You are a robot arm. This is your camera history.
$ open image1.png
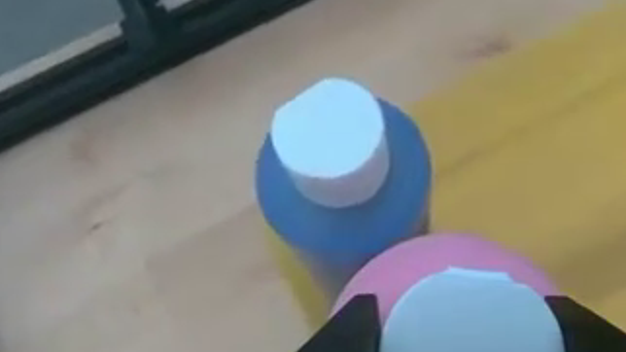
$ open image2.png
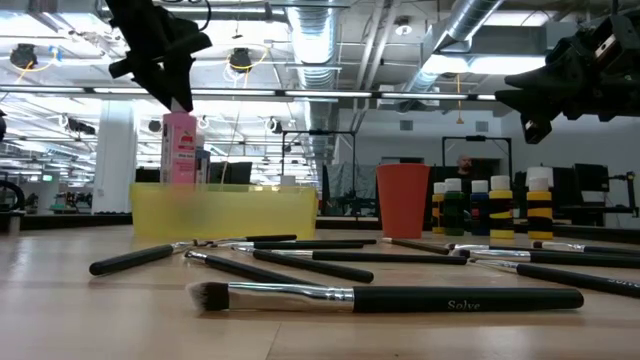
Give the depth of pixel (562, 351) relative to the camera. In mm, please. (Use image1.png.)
84

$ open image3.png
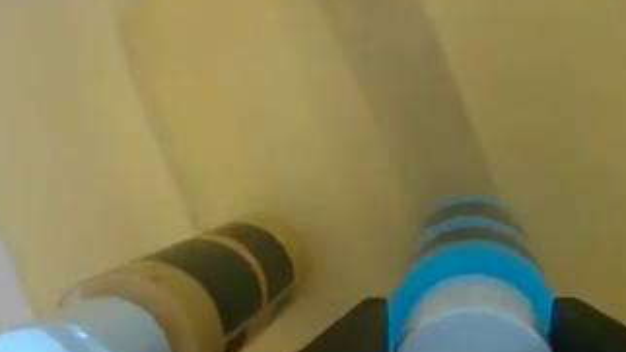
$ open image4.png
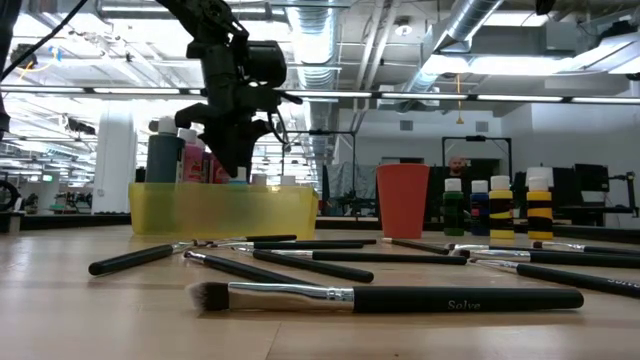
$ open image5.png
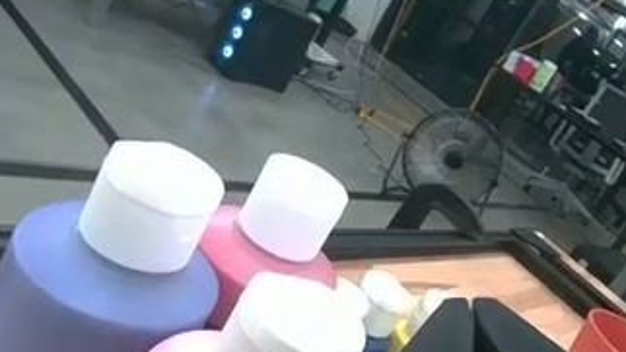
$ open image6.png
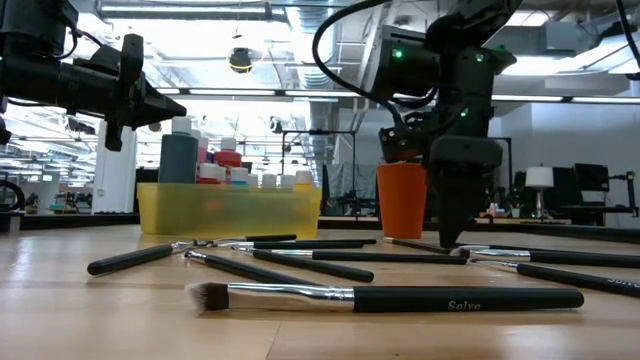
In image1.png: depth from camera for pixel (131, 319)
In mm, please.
318

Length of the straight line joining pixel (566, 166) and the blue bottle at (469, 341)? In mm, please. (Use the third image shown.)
107

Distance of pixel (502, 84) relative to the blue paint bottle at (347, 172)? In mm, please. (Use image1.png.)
193

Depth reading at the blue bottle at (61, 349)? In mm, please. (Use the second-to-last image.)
145

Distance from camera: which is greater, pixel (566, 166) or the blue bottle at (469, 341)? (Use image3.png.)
pixel (566, 166)

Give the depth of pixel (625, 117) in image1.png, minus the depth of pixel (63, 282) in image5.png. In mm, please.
161

